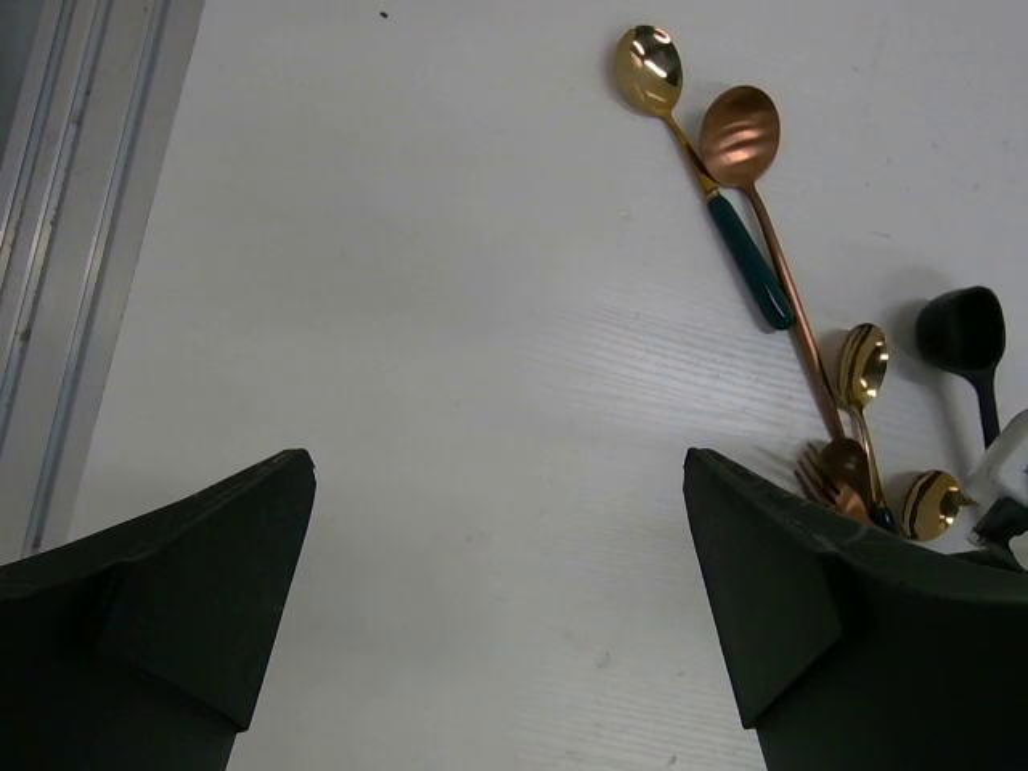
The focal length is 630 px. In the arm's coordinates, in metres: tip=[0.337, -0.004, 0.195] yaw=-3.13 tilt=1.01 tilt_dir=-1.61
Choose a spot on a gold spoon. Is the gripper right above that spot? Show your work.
Gold spoon: pixel (649, 73)
Spot straight below the gripper: (477, 464)
Offset right in the picture ≈ 0.090 m
Offset up in the picture ≈ 0.206 m
Picture right, in the arm's axes = (cos(yaw), sin(yaw)) = (cos(-3.13), sin(-3.13)) = (-1.000, -0.012)
Picture up, in the arm's axes = (-sin(yaw), cos(yaw)) = (0.012, -1.000)
Move = offset right * picture right + offset up * picture up = 0.090 * (-1.000, -0.012) + 0.206 * (0.012, -1.000) = (-0.088, -0.207) m
Target = tip + move = (0.337, -0.004) + (-0.088, -0.207) = (0.249, -0.211) m
Distance to move = sqrt((-0.088)^2 + (-0.207)^2) = 0.225 m
Lined up (within 0.02 m)? 0.225 >= 0.02, so no
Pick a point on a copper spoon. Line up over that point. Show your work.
Copper spoon: pixel (741, 137)
Spot straight below the gripper: (477, 464)
Offset right in the picture ≈ 0.139 m
Offset up in the picture ≈ 0.172 m
Picture right, in the arm's axes = (cos(yaw), sin(yaw)) = (cos(-3.13), sin(-3.13)) = (-1.000, -0.012)
Picture up, in the arm's axes = (-sin(yaw), cos(yaw)) = (0.012, -1.000)
Move = offset right * picture right + offset up * picture up = 0.139 * (-1.000, -0.012) + 0.172 * (0.012, -1.000) = (-0.137, -0.174) m
Target = tip + move = (0.337, -0.004) + (-0.137, -0.174) = (0.200, -0.178) m
Distance to move = sqrt((-0.137)^2 + (-0.174)^2) = 0.221 m
Lined up before the move (within 0.02 m)? 0.221 >= 0.02, so no
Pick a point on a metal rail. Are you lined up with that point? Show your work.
Metal rail: pixel (65, 241)
Spot straight below the gripper: (477, 464)
Offset right in the picture ≈ -0.223 m
Offset up in the picture ≈ 0.120 m
Picture right, in the arm's axes = (cos(yaw), sin(yaw)) = (cos(-3.13), sin(-3.13)) = (-1.000, -0.012)
Picture up, in the arm's axes = (-sin(yaw), cos(yaw)) = (0.012, -1.000)
Move = offset right * picture right + offset up * picture up = -0.223 * (-1.000, -0.012) + 0.120 * (0.012, -1.000) = (0.224, -0.117) m
Target = tip + move = (0.337, -0.004) + (0.224, -0.117) = (0.561, -0.121) m
Distance to move = sqrt(0.224^2 + (-0.117)^2) = 0.253 m
Lined up (within 0.02 m)? 0.253 >= 0.02, so no
